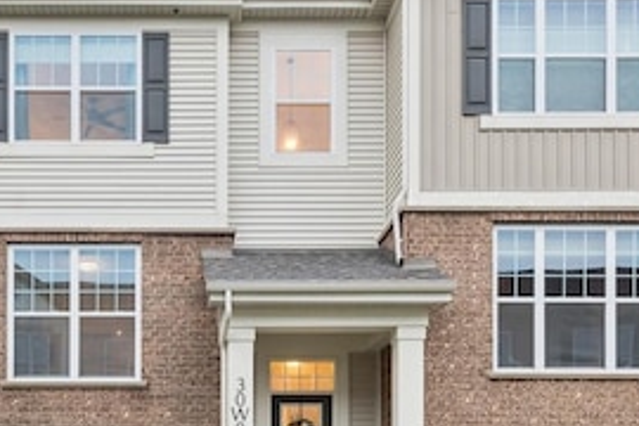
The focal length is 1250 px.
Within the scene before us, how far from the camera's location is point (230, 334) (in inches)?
571

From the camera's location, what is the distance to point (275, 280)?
14.4 metres

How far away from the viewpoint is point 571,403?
15.5 meters

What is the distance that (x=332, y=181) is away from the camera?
55.9 ft

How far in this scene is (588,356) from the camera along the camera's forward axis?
51.5ft

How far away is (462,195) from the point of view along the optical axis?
15.6 metres

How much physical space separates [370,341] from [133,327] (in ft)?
10.1

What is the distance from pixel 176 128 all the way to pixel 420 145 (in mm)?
3238

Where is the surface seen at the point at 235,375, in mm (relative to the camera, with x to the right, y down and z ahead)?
(-982, 1896, 14511)

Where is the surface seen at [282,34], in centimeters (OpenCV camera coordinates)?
(-51, -243, 1711)

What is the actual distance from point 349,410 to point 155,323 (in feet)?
9.25

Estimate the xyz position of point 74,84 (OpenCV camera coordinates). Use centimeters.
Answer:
(-324, -172, 1636)

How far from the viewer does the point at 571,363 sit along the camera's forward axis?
15.7 meters

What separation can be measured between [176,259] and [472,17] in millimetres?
4822

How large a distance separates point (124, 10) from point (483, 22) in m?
4.63

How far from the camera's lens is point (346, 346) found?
16386mm

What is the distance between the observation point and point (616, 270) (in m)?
15.9

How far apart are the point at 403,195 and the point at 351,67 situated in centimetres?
246
